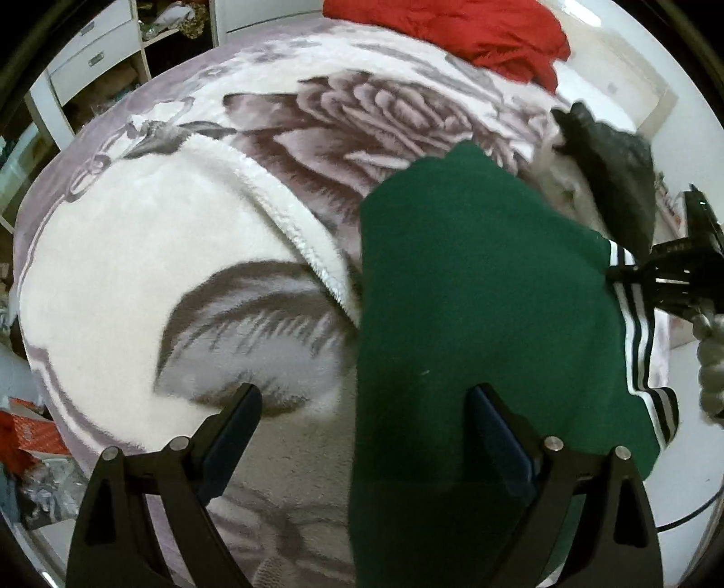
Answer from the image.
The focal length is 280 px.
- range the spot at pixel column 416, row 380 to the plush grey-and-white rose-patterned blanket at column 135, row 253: 0.279 meters
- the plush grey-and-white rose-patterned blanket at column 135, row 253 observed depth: 0.204 meters
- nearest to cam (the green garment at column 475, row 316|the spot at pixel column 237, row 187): the green garment at column 475, row 316
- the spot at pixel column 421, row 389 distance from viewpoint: 0.114 meters
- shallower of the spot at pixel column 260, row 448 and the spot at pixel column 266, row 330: the spot at pixel column 260, row 448
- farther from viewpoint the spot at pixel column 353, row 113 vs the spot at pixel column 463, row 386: the spot at pixel column 353, row 113
